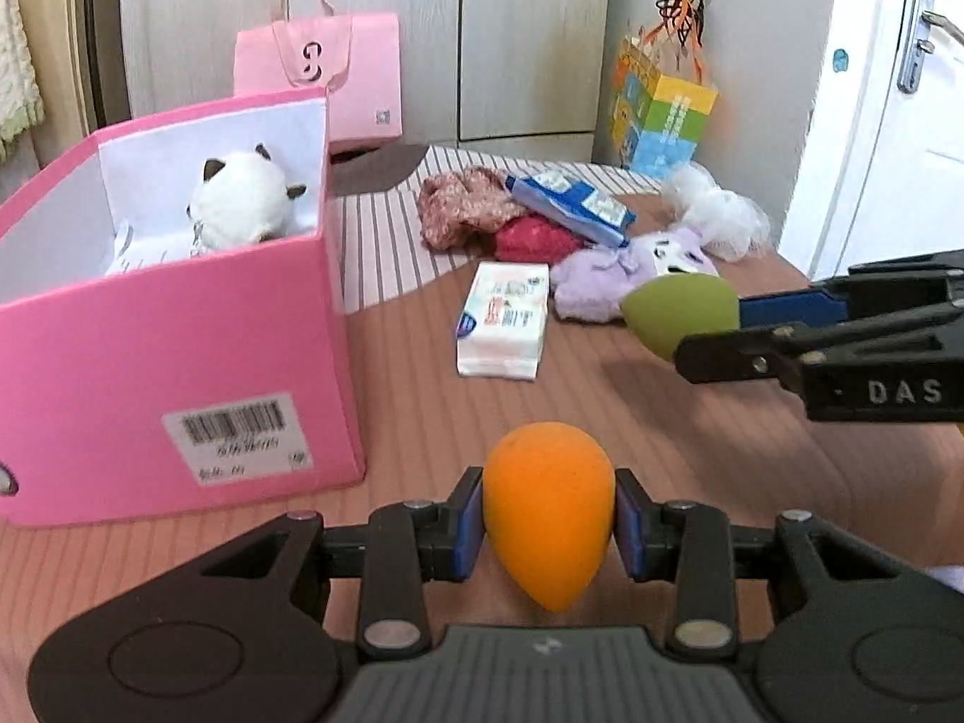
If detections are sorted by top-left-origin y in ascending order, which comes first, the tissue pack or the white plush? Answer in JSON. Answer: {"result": "the white plush"}
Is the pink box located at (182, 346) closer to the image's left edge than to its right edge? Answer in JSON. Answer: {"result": "yes"}
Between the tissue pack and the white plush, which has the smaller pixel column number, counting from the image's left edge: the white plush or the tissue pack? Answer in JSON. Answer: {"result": "the white plush"}
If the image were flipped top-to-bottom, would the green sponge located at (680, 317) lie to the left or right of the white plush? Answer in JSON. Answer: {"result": "right"}
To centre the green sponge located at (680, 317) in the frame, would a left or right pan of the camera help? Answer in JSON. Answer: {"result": "right"}
